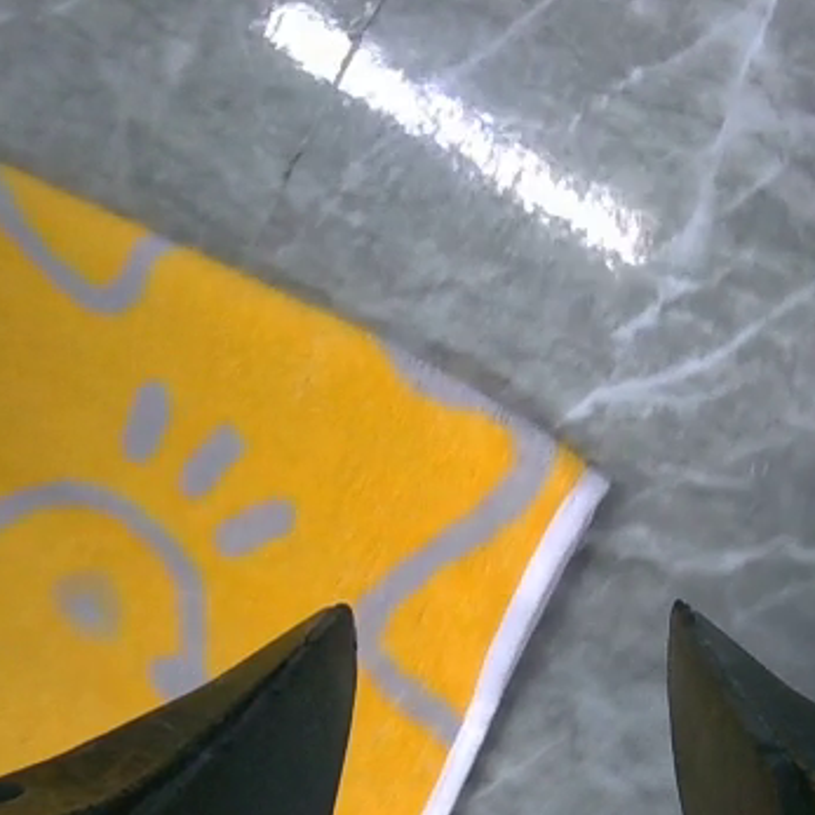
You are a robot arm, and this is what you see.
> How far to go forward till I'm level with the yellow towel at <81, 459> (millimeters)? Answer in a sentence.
The fingertips would draw level with the yellow towel at <81, 459> after a forward move of 79 millimeters.
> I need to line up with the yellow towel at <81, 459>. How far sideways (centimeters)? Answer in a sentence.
Compared with the fingertips, the yellow towel at <81, 459> sits off to the side by 11.2 centimeters to the left.
